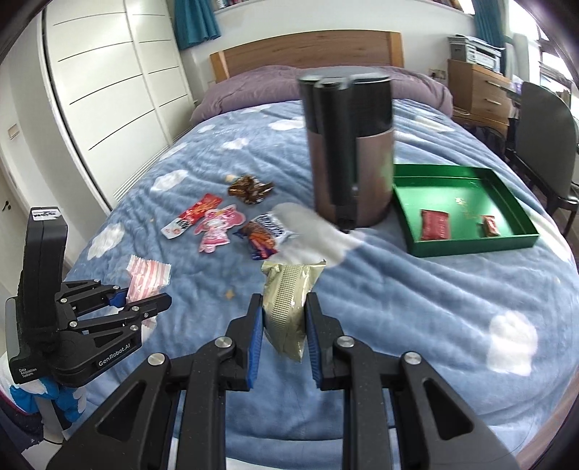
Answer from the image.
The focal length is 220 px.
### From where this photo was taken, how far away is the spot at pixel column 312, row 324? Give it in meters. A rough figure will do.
The depth is 0.09 m.

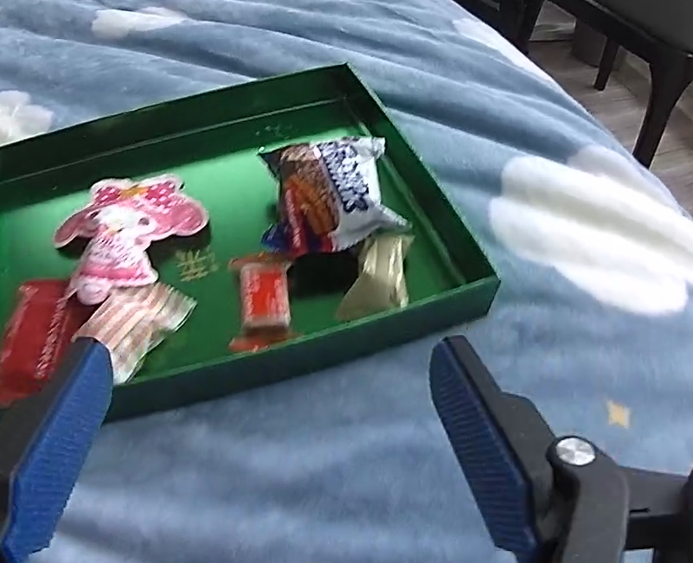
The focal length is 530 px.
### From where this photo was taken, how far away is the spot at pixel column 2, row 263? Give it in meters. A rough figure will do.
The depth is 0.30 m.

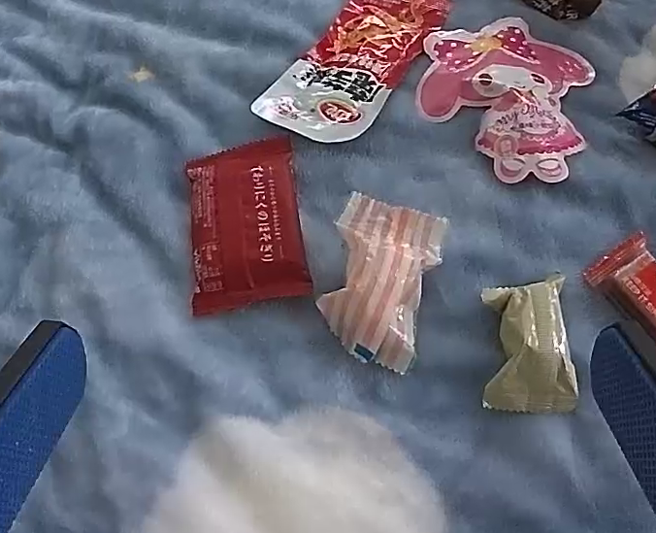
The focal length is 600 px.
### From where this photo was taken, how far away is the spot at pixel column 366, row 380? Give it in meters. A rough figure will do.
The depth is 0.25 m.

